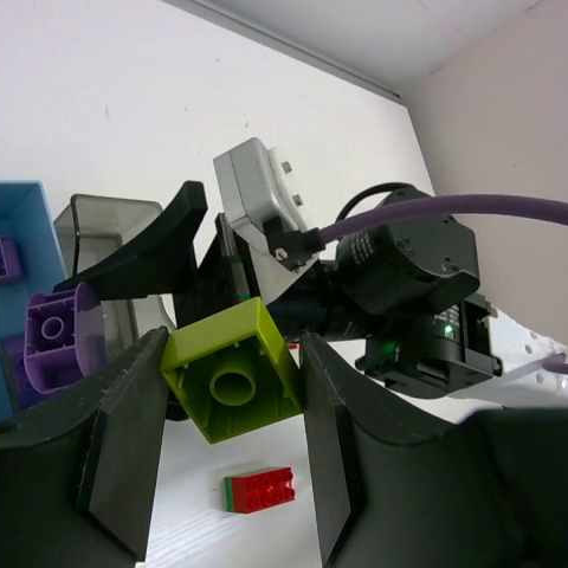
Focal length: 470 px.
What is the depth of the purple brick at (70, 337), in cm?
26.4
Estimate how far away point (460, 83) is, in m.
0.997
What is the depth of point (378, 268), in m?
0.246
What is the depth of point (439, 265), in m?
0.236
